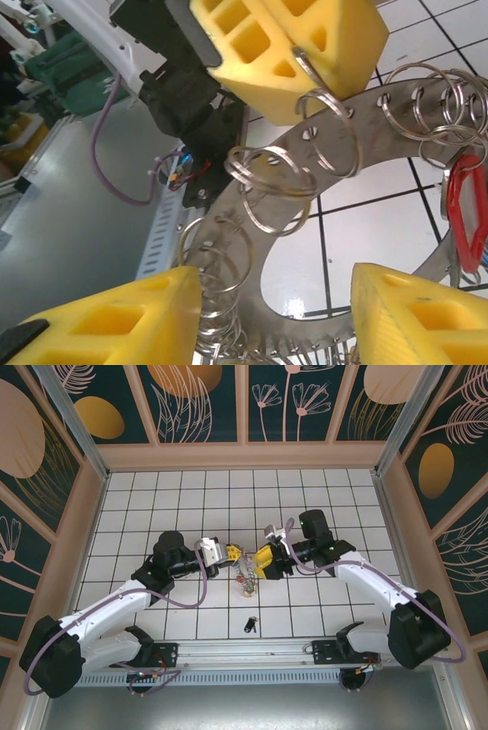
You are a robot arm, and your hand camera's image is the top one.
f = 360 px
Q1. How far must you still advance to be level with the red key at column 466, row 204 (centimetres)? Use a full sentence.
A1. The approach-axis offset between the TCP and the red key at column 466, row 204 is 2.5 centimetres.

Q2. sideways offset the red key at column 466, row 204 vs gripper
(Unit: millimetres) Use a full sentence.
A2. The side-to-side move that centers the gripper on the red key at column 466, row 204 is 60 millimetres to the right.

